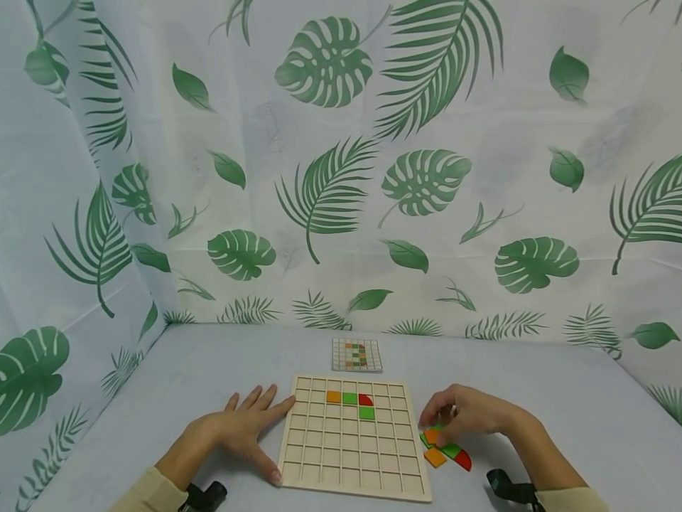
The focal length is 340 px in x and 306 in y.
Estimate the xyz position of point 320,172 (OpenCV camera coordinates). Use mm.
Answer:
(-39, -168, 623)

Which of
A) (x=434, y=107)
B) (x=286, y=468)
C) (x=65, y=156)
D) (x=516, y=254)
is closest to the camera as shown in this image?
(x=65, y=156)

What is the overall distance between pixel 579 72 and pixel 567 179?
0.18m

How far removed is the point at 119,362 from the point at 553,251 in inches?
33.08

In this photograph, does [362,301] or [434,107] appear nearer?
[434,107]

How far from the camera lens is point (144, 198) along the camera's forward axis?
0.56 meters

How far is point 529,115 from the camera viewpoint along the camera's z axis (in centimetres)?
57.4

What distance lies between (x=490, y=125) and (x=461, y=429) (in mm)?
529

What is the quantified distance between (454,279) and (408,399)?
277 mm

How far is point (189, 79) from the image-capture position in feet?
1.81

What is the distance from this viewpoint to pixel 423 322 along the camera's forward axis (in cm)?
81.8

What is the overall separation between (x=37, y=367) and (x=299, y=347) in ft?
1.59

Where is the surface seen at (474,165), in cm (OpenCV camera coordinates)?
(22.6, -17.1, 61.7)

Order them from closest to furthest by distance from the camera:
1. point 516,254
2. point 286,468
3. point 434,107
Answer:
point 286,468, point 434,107, point 516,254

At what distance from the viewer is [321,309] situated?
81.8 centimetres

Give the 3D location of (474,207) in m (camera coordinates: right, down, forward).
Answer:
(0.239, -0.097, 0.653)

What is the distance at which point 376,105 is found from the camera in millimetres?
563

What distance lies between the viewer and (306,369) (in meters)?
0.71

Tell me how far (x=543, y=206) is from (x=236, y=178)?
55.9cm

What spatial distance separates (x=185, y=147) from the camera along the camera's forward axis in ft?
1.98

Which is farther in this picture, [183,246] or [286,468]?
[183,246]

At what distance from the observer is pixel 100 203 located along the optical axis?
432 mm

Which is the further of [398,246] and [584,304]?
[584,304]
